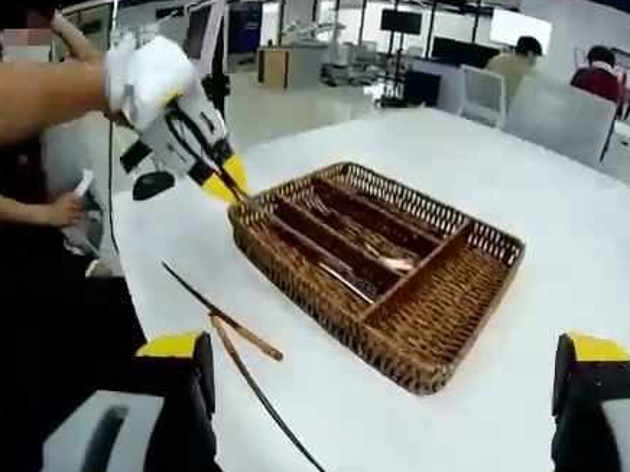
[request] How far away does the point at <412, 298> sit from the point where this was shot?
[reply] About 35.1 centimetres
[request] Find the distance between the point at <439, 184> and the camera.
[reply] About 59.2 centimetres
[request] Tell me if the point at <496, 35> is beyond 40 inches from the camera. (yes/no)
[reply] Yes
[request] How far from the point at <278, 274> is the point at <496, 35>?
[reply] About 294.7 centimetres
